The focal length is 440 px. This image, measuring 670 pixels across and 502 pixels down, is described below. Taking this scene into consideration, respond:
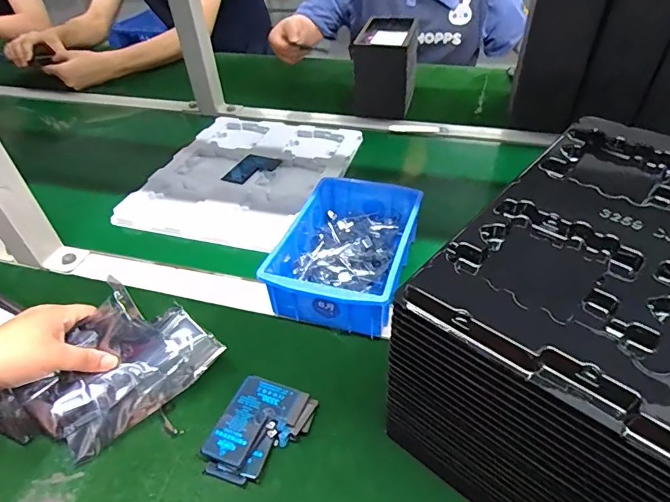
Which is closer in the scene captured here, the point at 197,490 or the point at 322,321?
the point at 197,490

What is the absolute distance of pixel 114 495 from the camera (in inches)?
13.79

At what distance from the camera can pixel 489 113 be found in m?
0.82

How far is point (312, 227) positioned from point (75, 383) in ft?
0.97

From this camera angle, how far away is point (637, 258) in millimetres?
269

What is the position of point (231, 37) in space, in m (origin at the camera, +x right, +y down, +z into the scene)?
(-0.327, -0.674, 1.414)

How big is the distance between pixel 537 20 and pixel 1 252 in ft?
2.76

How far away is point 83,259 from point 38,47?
765 millimetres

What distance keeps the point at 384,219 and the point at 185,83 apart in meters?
0.81

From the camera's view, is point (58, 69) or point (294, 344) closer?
point (294, 344)

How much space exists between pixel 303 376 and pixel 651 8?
0.70 metres

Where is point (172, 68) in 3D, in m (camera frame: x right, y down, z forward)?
(-0.412, -0.462, 1.136)

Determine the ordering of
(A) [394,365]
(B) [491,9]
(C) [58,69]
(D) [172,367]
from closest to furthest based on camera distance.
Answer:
(A) [394,365]
(D) [172,367]
(C) [58,69]
(B) [491,9]

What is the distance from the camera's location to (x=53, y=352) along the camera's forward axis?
15.22 inches

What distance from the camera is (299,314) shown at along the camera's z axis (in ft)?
1.53

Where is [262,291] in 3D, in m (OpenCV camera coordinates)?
(-0.087, 0.049, 0.536)

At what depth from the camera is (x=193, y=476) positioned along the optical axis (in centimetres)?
35.6

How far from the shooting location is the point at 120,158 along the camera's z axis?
2.511ft

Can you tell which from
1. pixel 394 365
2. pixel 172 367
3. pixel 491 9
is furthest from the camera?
pixel 491 9

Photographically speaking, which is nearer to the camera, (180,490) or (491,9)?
(180,490)

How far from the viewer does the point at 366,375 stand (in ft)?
1.37

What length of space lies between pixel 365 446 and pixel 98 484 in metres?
0.22

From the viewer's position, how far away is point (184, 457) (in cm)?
36.8
